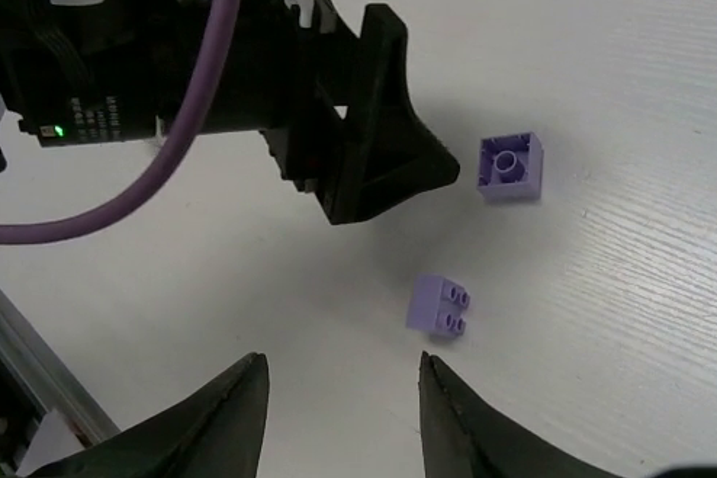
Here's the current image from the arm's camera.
The along-axis distance from the fingertips to the purple brick @ <440, 302> works out to 12.3 cm.
To grasp the purple brick @ <440, 302>, the jaws have to slide right.
